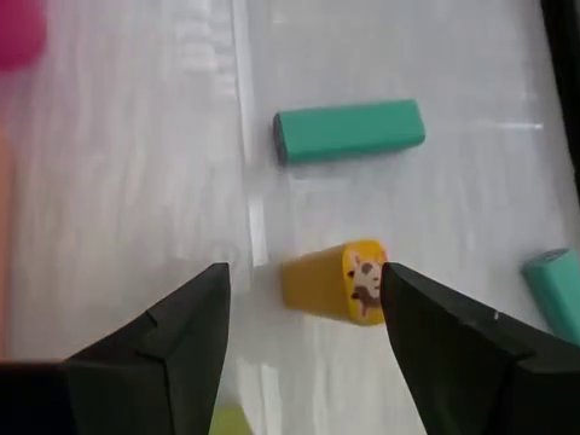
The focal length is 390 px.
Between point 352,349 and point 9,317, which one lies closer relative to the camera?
point 9,317

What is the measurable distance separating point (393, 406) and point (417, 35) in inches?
8.39

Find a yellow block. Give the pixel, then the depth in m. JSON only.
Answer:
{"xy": [336, 280], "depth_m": 0.130}

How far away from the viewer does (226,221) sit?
19.1 cm

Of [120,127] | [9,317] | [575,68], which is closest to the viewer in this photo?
[9,317]

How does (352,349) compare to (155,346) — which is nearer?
(155,346)

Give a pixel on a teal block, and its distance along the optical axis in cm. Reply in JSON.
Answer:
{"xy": [349, 128], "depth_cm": 19.8}

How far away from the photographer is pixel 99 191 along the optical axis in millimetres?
177

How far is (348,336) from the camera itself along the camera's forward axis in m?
0.198

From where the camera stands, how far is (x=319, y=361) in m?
0.192

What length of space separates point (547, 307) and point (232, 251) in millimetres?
176

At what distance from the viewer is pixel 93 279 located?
16.9cm

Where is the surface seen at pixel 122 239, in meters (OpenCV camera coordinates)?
(-0.077, 0.010, 0.176)

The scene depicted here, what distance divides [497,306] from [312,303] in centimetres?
12.8

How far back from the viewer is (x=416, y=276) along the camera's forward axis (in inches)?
3.85

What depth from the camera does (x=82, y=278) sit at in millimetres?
168

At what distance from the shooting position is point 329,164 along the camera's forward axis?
0.697 ft

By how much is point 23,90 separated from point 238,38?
0.363 feet

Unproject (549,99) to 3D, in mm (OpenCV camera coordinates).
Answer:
(168, -76, 264)
